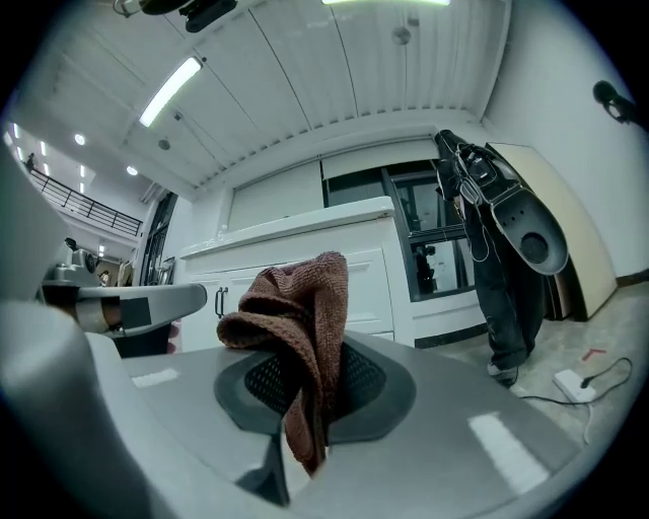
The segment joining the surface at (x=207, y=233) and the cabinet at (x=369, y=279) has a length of 9 ft.
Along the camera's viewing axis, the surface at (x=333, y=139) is 6 ft out.
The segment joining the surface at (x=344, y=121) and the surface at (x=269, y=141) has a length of 4 ft.
